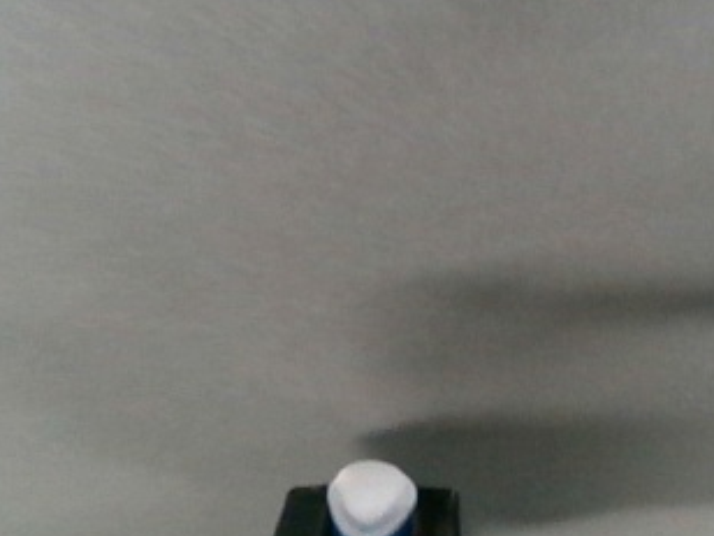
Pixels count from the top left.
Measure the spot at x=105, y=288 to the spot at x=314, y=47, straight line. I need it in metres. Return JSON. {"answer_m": 0.060}
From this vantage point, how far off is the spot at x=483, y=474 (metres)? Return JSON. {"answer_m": 0.160}
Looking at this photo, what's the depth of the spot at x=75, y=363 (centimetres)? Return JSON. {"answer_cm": 16.7}
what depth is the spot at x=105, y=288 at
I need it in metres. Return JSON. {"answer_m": 0.153}
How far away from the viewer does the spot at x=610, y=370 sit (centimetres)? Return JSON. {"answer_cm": 13.9}
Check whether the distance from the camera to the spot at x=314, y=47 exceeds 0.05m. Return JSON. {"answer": true}
